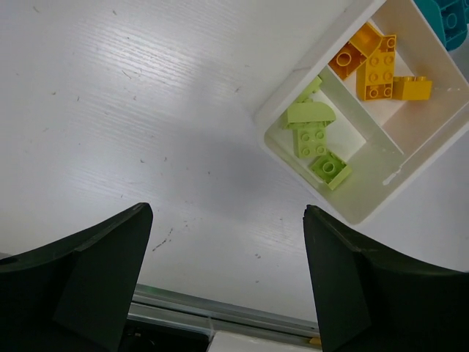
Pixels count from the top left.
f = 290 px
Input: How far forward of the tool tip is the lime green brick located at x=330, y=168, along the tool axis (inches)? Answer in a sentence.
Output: The approach depth from the fingertips to the lime green brick located at x=330, y=168 is about 5.2in.
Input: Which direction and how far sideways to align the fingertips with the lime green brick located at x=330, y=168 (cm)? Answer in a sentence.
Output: The TCP must translate sideways to align with the lime green brick located at x=330, y=168, by 11.2cm right.
